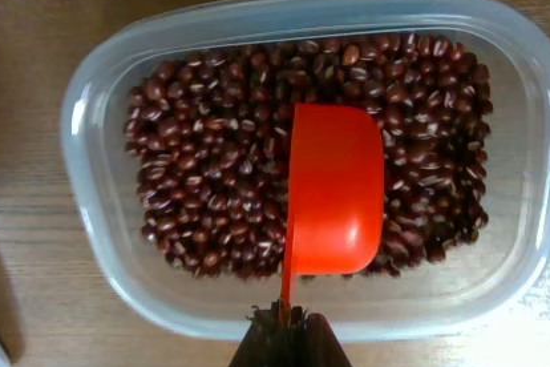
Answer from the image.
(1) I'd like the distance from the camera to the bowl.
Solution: Approx. 6.3 inches
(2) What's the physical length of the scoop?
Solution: Approx. 2.0 inches
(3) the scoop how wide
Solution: Approx. 1.1 inches
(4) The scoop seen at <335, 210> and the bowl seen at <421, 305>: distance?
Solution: Approx. 2.6 inches
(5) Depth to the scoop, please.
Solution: Approx. 4.7 inches
